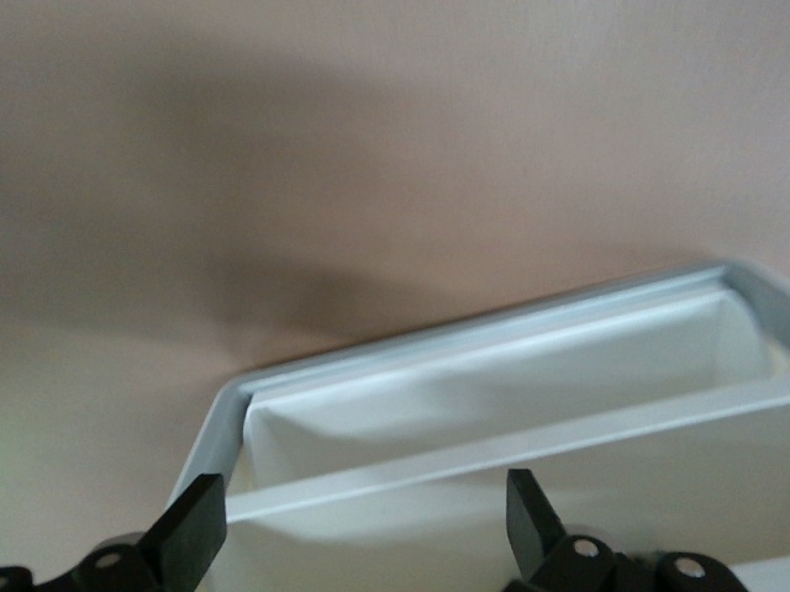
Question: Does the direction the gripper faces take it within 0.03 m of the shallow white drawer at x=519, y=407? Return a boolean.
Answer: false

Question: What advance is still needed to bring the fingertips level with the shallow white drawer at x=519, y=407?
Answer: 0.087 m in the pointing direction.

